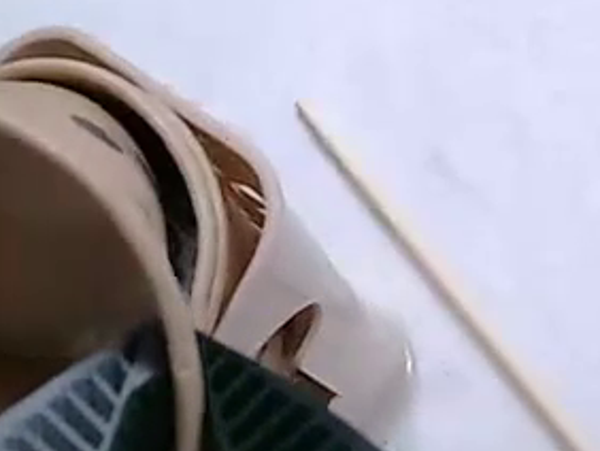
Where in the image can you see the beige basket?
(279, 303)

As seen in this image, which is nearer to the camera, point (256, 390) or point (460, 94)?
point (256, 390)

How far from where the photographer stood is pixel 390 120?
11.65 inches

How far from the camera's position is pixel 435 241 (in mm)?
287

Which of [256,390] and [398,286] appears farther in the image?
[398,286]

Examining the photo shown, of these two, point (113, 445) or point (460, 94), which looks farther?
point (460, 94)

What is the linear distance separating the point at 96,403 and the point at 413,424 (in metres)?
0.17

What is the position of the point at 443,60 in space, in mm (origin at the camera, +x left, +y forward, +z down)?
(-43, 297, -50)

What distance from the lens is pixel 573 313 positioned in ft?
0.91

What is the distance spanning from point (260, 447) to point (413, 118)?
195 millimetres

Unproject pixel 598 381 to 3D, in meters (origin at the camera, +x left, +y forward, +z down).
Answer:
(-0.079, 0.273, 0.041)

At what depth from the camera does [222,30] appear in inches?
12.23

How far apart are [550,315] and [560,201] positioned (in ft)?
0.11

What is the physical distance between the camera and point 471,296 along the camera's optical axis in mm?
282

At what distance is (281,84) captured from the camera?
0.996 ft

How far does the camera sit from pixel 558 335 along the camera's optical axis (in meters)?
0.28

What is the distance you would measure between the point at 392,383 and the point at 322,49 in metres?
0.10

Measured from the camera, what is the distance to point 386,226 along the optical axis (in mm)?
290
